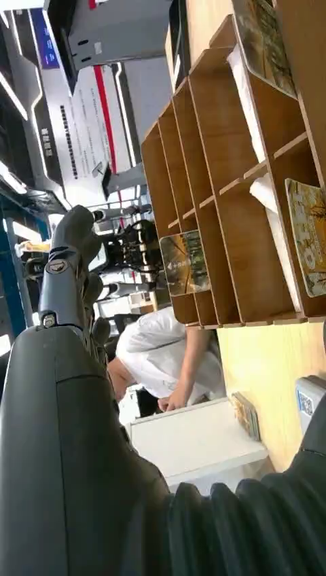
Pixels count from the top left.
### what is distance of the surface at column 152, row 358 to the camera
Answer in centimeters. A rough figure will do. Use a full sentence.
The estimated depth of the surface at column 152, row 358 from the camera is 81 cm.

